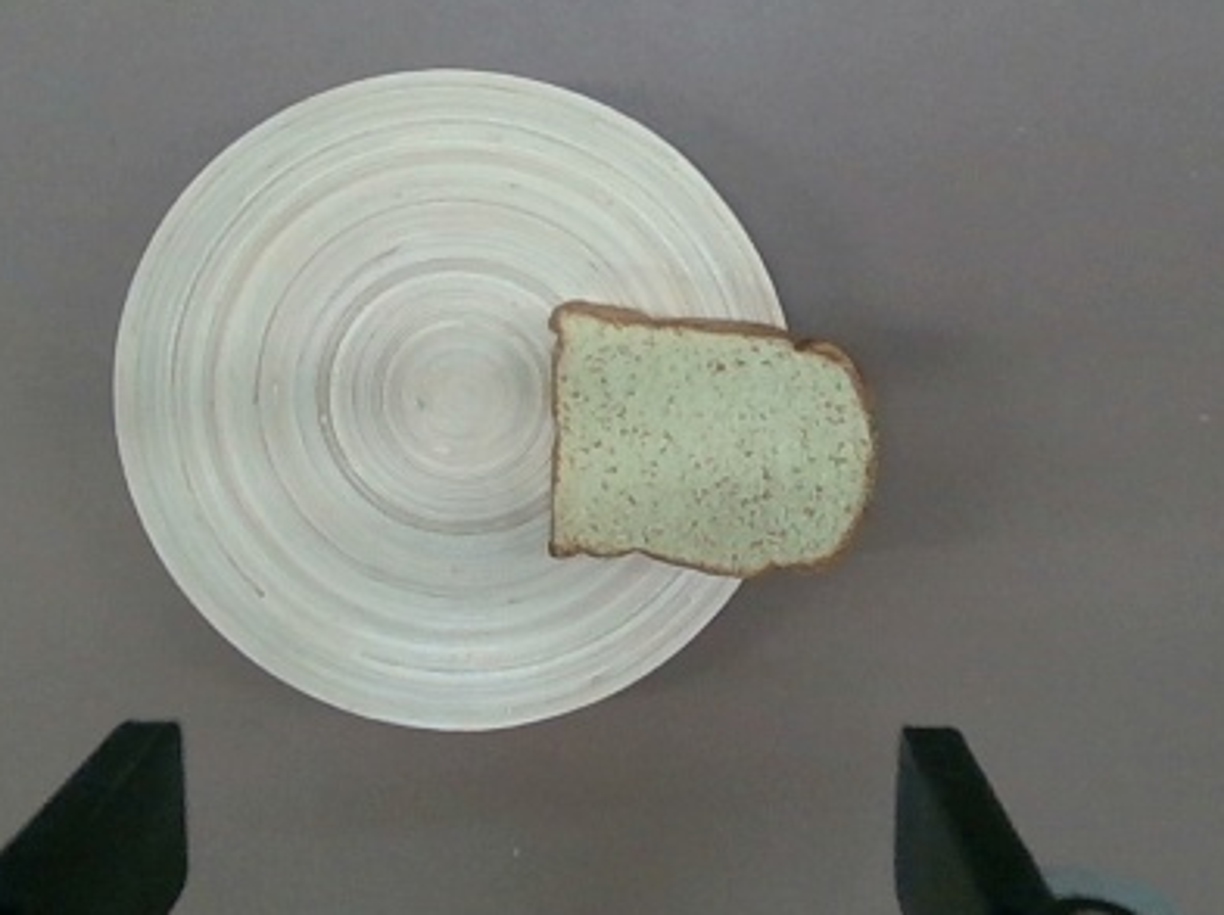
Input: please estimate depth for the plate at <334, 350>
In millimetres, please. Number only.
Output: 546
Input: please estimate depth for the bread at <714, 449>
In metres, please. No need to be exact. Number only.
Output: 0.52
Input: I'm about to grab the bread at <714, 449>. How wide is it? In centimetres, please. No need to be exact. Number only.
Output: 14
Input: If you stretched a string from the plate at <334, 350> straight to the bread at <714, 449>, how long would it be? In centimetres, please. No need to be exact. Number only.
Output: 18
